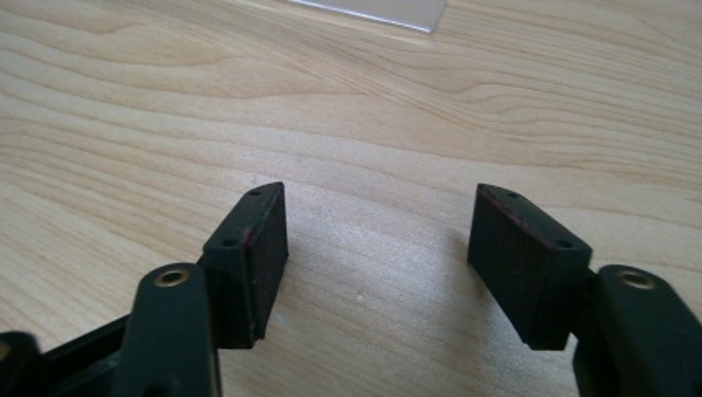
<question>Estimate the distance between the camera and the point at (318, 121). In mm, please. Reply in plain English.</question>
<answer>The point at (318, 121) sits about 138 mm away.</answer>
<question>Give me the range from the camera to the point at (401, 27). In mm, please. Reply in plain English.</question>
<answer>The point at (401, 27) sits about 162 mm away.</answer>
<question>depth from camera for the point at (375, 253)
In mm, please. Reply in plain English.</question>
<answer>114 mm or so.</answer>
<question>The point at (431, 280) is how far from the camera, in mm? Reply in plain English.</question>
<answer>About 111 mm.</answer>
<question>The point at (317, 96) is how far from the camera, in mm? Reply in plain English.</question>
<answer>That's 144 mm.</answer>
<question>How far away does the point at (454, 209) sit from the point where this was shot, in mm? Reply in plain English.</question>
<answer>I'd estimate 122 mm.</answer>
<question>Camera-to-point at (388, 270) range, in mm? Reply in plain English.</question>
<answer>That's 112 mm.</answer>
